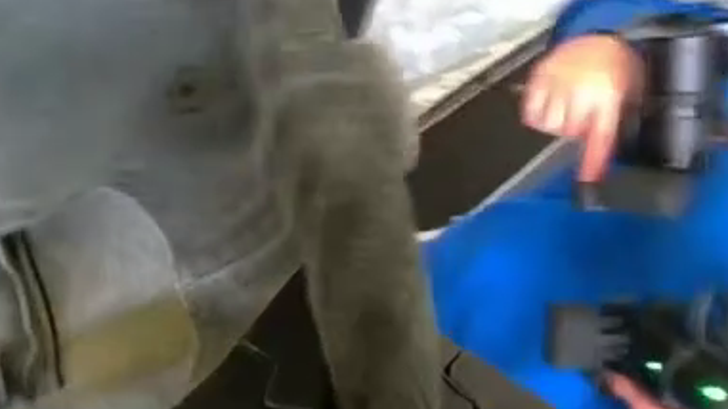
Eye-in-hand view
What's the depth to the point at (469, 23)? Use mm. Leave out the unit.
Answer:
2241
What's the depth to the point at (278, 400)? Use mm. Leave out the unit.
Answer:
62
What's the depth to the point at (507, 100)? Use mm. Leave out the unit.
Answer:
2171
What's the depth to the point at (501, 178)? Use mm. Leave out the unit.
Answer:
2043
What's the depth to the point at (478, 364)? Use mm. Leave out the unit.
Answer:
74
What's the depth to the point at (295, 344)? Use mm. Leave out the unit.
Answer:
75
